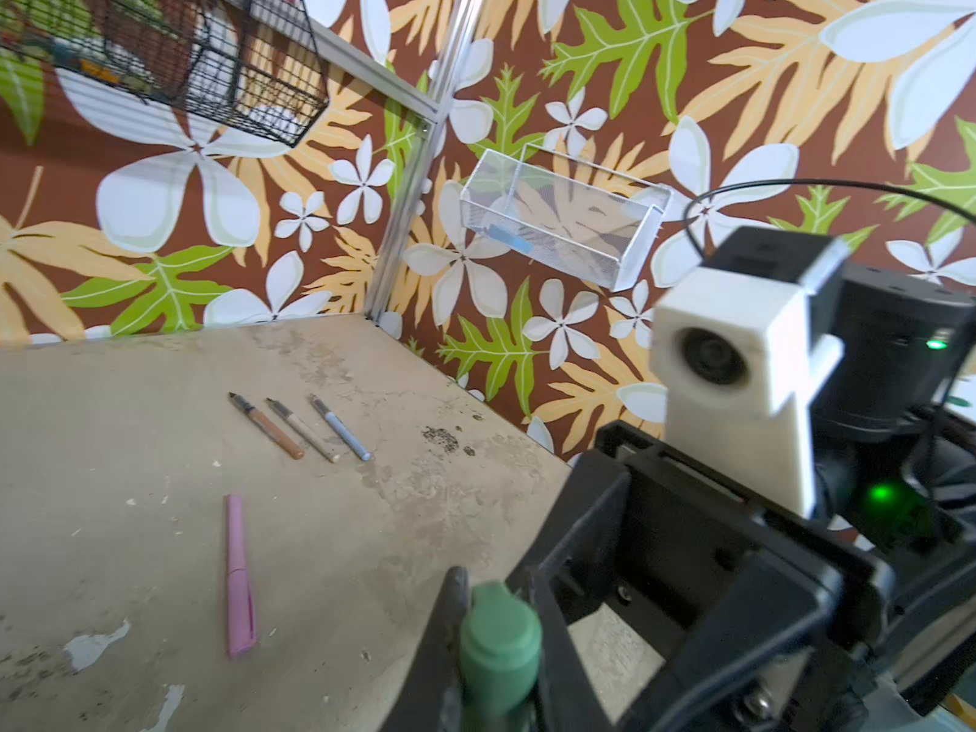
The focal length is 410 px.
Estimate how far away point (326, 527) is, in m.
0.393
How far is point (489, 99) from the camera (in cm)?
72.2
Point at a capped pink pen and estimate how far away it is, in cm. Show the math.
Location: (240, 571)
Endpoints: (238, 494), (242, 652)
Size in pixels = √((242 − 238)² + (652 − 494)²) = 158 px
Actual size ≈ 12.8 cm
Depth = focal length × actual size / size in pixels = 410 × 12.8 / 158 = 33.2 cm
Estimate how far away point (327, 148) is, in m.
0.633
